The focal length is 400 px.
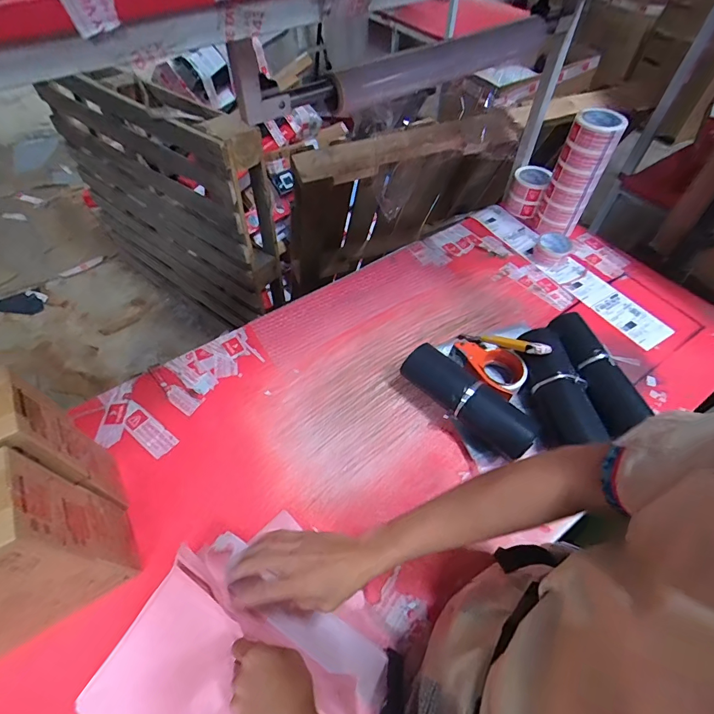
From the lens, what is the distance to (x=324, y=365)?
2.777 ft

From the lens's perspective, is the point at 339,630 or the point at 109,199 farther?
the point at 109,199

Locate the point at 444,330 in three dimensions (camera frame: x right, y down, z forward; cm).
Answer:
(20.1, -6.0, 92.2)

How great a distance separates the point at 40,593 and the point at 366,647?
15.76 inches

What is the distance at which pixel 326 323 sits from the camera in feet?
2.978

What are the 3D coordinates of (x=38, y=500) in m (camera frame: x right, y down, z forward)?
(-0.341, 0.154, 0.433)

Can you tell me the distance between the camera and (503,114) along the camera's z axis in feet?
3.479

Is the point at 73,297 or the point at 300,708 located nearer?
the point at 300,708

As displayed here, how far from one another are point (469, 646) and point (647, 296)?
3.104 ft

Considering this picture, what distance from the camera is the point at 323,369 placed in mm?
840

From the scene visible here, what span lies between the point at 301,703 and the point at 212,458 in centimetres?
41.5

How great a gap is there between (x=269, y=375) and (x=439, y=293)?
17.88 inches

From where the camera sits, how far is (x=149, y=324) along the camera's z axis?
1.986m

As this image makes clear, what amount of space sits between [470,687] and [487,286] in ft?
2.732

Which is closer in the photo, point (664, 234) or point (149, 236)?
point (664, 234)

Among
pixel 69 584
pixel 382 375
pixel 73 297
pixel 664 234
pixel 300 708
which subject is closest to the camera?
pixel 300 708

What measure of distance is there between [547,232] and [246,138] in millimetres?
888

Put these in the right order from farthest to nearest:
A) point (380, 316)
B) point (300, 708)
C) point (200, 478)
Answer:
point (380, 316) > point (200, 478) > point (300, 708)

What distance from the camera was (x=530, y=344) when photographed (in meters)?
0.751

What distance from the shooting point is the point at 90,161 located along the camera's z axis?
69.09 inches

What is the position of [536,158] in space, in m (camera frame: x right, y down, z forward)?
(0.606, -0.670, 1.356)

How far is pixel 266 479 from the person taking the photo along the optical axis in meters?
0.700

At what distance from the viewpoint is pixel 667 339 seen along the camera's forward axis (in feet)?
2.955
